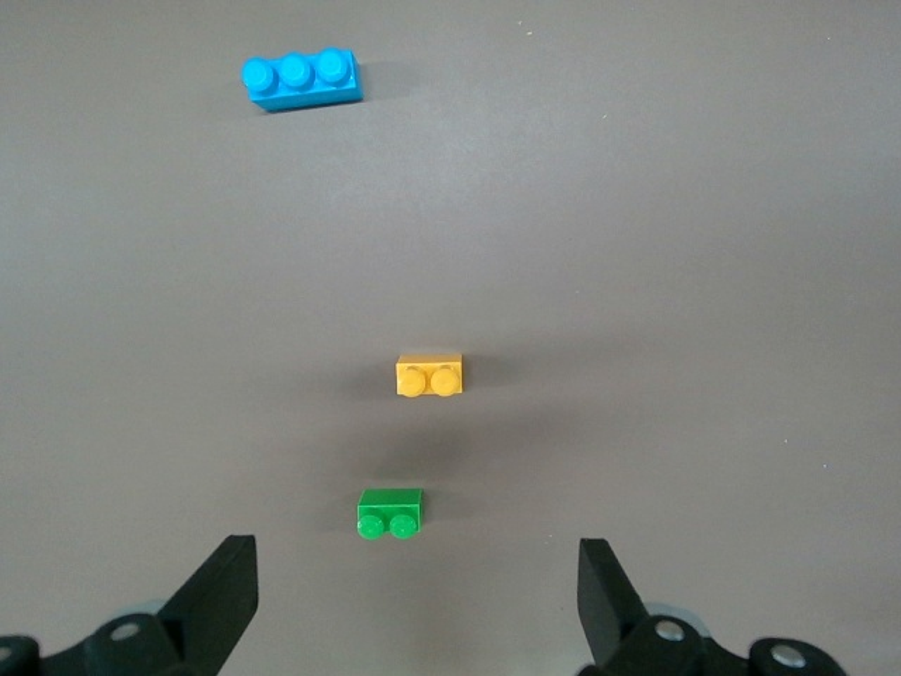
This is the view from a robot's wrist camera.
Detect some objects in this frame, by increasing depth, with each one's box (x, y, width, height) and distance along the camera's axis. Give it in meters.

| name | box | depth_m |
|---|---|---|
| blue toy brick | [242, 48, 121, 63] | 0.457 |
| yellow toy brick | [396, 353, 67, 44] | 0.507 |
| green toy brick | [358, 489, 66, 50] | 0.542 |

